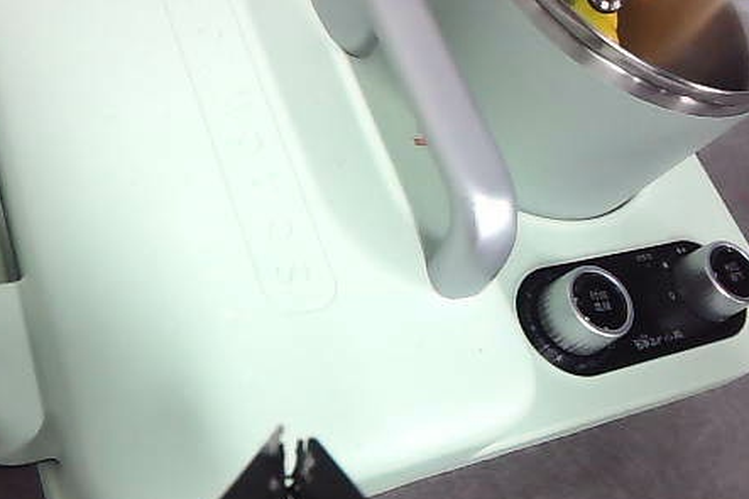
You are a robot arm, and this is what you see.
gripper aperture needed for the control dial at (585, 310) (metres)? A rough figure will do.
My estimate is 0.04 m.
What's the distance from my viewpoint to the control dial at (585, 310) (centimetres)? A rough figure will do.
I'd estimate 31 cm.
